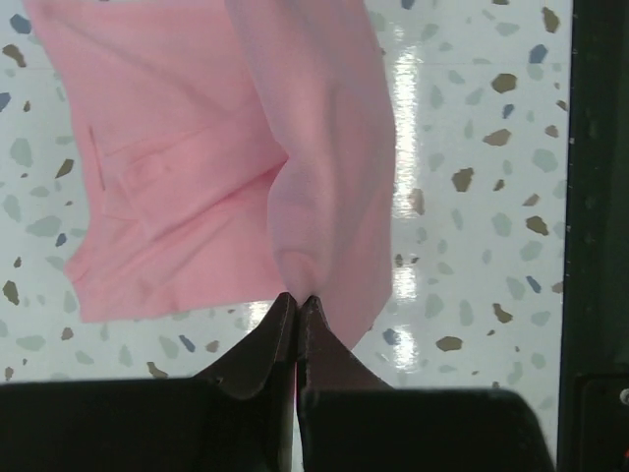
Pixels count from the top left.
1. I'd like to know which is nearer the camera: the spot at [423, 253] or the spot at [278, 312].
The spot at [278, 312].
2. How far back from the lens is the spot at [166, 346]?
29.6 cm.
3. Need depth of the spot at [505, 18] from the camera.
28.0 cm.
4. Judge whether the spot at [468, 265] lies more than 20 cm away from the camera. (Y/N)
Y.
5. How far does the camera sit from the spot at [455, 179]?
28.9 cm.
